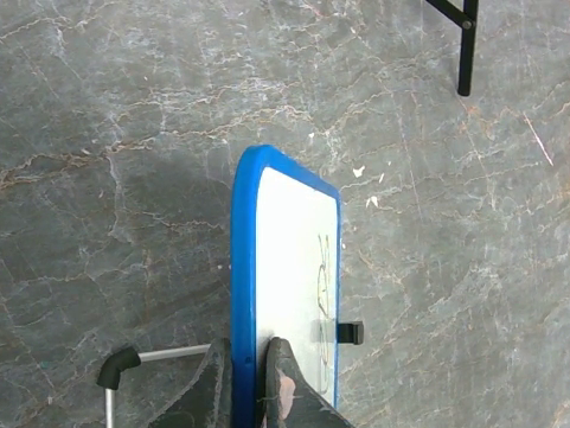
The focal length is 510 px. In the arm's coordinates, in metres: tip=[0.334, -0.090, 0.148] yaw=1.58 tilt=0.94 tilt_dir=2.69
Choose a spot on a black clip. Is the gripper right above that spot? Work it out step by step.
Black clip: at (350, 333)
Spot straight below the gripper: (112, 306)
Offset right in the picture ≈ 0.143 m
Offset up in the picture ≈ -0.023 m
Picture right, in the arm's axes = (cos(yaw), sin(yaw)) = (cos(1.58), sin(1.58)) = (-0.009, 1.000)
Picture up, in the arm's axes = (-sin(yaw), cos(yaw)) = (-1.000, -0.009)
Move = offset right × picture right + offset up × picture up = 0.143 × (-0.009, 1.000) + (-0.023) × (-1.000, -0.009) = (0.022, 0.143) m
New position = tip + move = (0.334, -0.090) + (0.022, 0.143) = (0.356, 0.053) m
Distance to move = √(0.022² + 0.143²) = 0.145 m
Lined up (within 0.02 m)? 0.145 ≥ 0.02, so no
